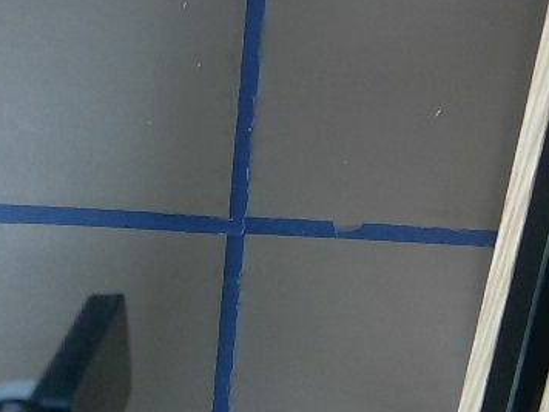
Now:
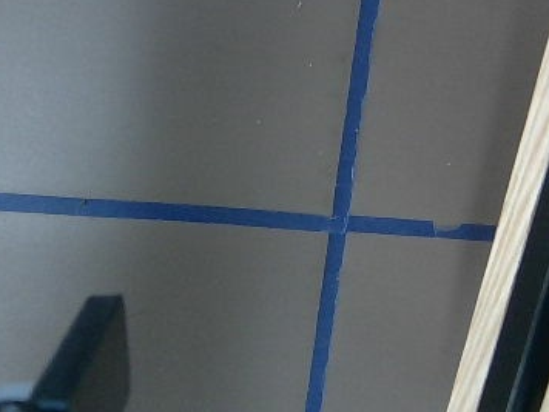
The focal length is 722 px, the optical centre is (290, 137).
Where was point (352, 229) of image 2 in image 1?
[250, 230]
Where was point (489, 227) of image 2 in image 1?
[393, 226]
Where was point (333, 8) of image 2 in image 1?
[219, 7]
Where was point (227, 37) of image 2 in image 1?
[113, 38]
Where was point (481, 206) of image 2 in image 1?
[382, 204]
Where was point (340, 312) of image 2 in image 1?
[241, 317]
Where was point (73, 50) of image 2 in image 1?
out of view
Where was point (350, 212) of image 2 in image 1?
[248, 213]
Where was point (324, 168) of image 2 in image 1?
[218, 169]
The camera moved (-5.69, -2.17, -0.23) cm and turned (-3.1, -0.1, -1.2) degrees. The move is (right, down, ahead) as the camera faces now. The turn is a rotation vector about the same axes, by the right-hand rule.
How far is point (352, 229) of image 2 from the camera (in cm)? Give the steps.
Same point in image 1: (250, 230)
Lens distortion: small
With the camera's turn undone = (250, 230) rotated by (3.1, 0.1, 1.2) degrees = (250, 190)
Disparity in x = 250 - 352 = -102 px
Pixels from centre = 250 - 290 = -40 px
Depth = (focal length · move right - pixels from centre · move ahead) / disparity = (722 · (-5.69) - (-40) · (-0.23)) / (-102) = (-4108.18 - 9.2) / (-102) = -4117.38 / (-102) = 40.4 cm
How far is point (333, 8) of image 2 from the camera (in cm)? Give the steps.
Same point in image 1: (219, 7)
Lens distortion: small
With the camera's turn undone = (219, 7) rotated by (3.1, 0.1, 1.2) degrees = (223, -35)
Disparity in x = 223 - 333 = -110 px
Pixels from centre = 223 - 290 = -67 px
Depth = (focal length · move right - pixels from centre · move ahead) / disparity = (722 · (-5.69) - (-67) · (-0.23)) / (-110) = (-4108.18 - 15.41) / (-110) = -4123.59 / (-110) = 37.5 cm
